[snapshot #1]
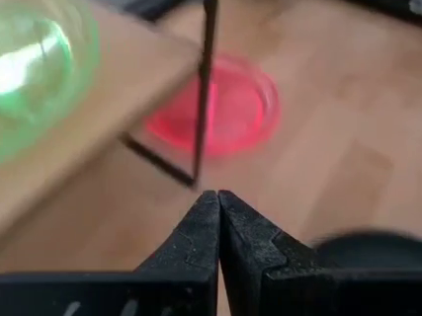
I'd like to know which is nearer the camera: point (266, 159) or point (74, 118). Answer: point (74, 118)
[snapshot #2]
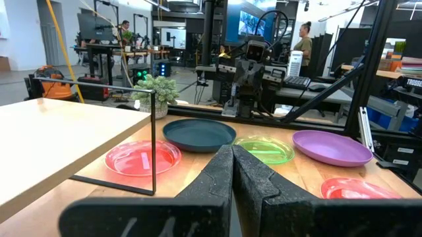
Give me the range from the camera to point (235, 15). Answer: 99.7 centimeters
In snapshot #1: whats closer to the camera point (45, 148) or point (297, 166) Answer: point (45, 148)
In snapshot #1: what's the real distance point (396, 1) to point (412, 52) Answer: 10.7 centimeters
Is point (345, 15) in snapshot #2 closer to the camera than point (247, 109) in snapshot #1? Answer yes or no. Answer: no
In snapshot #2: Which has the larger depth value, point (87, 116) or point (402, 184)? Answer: point (402, 184)
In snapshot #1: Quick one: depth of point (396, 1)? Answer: 50.7 centimeters
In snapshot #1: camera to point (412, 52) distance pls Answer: 46.0 centimeters
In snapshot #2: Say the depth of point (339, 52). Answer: 424.4 centimeters
